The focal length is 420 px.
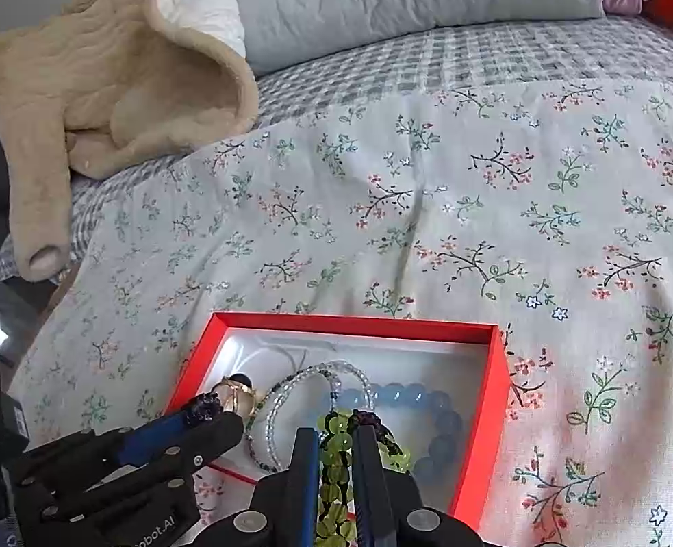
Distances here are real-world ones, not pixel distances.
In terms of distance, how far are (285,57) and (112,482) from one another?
0.697 meters

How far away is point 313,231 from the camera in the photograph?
39.8 cm

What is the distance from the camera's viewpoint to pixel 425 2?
1.702 ft

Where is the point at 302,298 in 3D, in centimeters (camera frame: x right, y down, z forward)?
(-2.5, 1.9, 32.0)

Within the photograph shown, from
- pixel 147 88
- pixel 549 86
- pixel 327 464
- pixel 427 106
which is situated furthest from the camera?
pixel 147 88

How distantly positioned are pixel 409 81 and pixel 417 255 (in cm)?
24.5

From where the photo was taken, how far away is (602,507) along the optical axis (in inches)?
5.50

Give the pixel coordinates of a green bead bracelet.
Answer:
(335,491)

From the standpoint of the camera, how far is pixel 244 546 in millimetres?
64

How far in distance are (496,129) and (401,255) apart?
0.149 meters

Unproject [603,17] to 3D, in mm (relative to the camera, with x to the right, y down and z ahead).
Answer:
(397, -409, 461)

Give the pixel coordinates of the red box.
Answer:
(496, 398)

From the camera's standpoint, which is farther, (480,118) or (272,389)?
(480,118)

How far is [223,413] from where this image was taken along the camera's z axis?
0.658 ft

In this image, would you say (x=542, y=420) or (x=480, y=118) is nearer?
(x=542, y=420)

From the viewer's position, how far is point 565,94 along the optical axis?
317mm

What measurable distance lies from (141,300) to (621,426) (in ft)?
1.435

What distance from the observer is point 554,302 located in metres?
0.225

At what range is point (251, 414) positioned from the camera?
0.741ft
